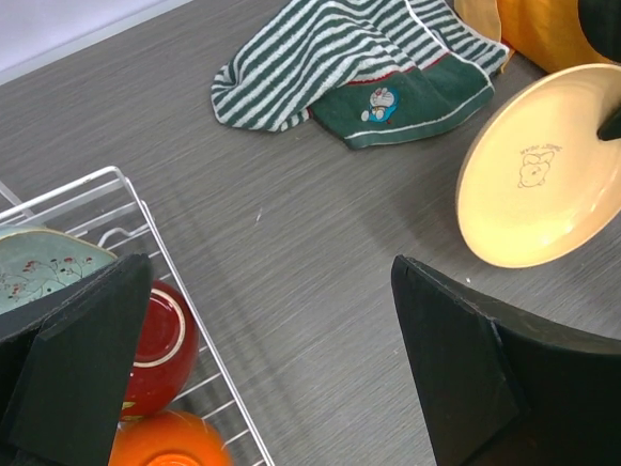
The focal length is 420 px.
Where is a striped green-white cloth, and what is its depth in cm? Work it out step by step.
Position in the image: (360, 37)
Opposite edges: (251, 39), (489, 80)
Apparent span = sqrt((489 - 251)^2 + (80 - 39)^2) = 242 px
Physical span ≈ 30.2 cm
Depth = focal length * physical span / apparent span = 420 * 30.2 / 242 = 52.4 cm
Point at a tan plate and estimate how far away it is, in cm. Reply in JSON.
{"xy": [539, 185], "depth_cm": 40.4}
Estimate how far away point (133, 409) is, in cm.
30.6
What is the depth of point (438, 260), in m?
0.463
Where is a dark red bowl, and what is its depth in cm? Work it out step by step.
Position in the image: (168, 342)
Opposite edges: (151, 414), (181, 294)
Apparent span = sqrt((181 - 151)^2 + (414 - 294)^2) = 124 px
Physical span ≈ 9.3 cm
Depth = focal length * physical span / apparent span = 420 * 9.3 / 124 = 31.5 cm
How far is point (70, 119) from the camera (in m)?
0.515
